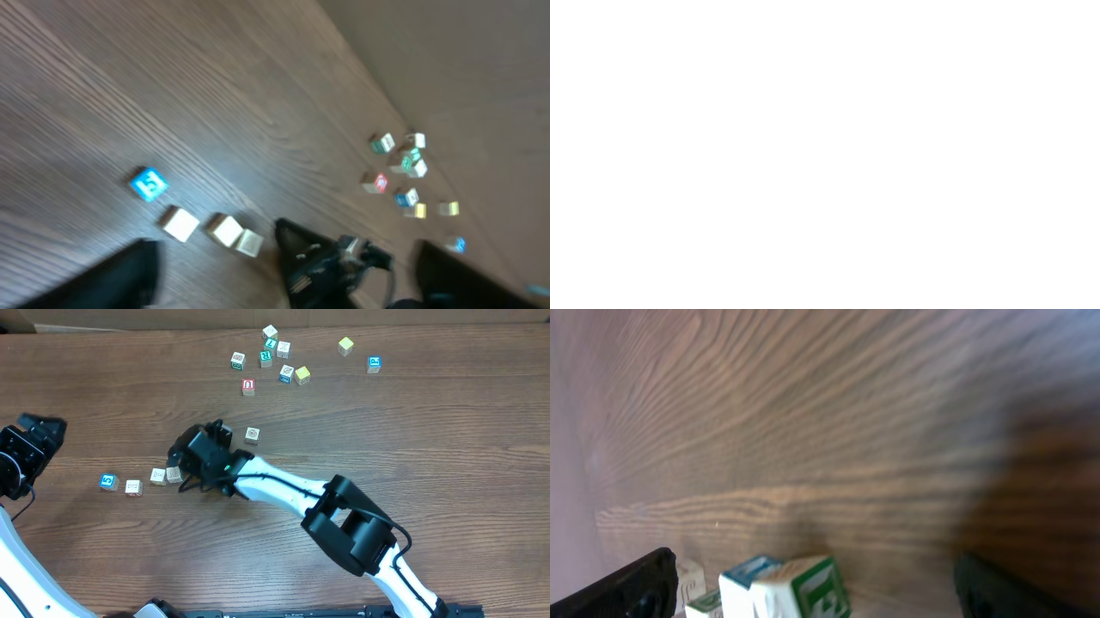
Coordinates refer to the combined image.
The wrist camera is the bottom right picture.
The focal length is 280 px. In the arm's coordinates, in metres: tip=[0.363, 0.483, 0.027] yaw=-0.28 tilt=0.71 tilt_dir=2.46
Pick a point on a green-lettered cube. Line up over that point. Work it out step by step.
Green-lettered cube: pixel (807, 588)
Where the gripper would land: (870, 532)
Error right in the picture ~ -0.020 m
Error up in the picture ~ -0.024 m
Picture right, in the arm's axes = (cos(yaw), sin(yaw)) = (cos(-0.28), sin(-0.28)) = (0.961, -0.276)
Picture up, in the arm's axes = (-sin(yaw), cos(yaw)) = (0.276, 0.961)
Move = error right * picture right + error up * picture up = -0.020 * (0.961, -0.276) + (-0.024) * (0.276, 0.961) = (-0.026, -0.018) m
New position = tip + move = (0.363, 0.483) + (-0.026, -0.018) = (0.337, 0.465) m
Length of the move = sqrt((-0.026)**2 + (-0.018)**2) = 0.032 m
Lined up to begin with (within 0.02 m)? 0.032 >= 0.02, so no
